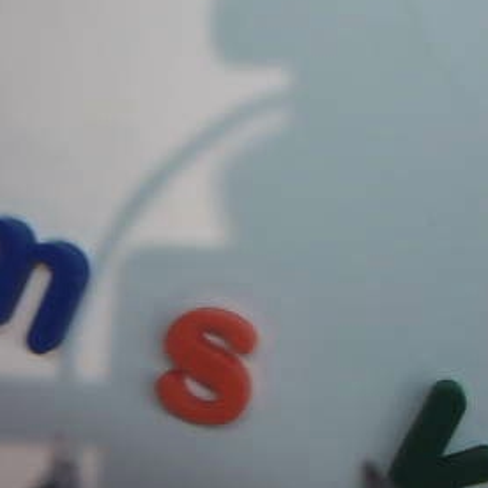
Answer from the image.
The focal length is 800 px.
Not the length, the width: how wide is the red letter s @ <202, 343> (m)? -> 0.017
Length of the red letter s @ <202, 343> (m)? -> 0.024
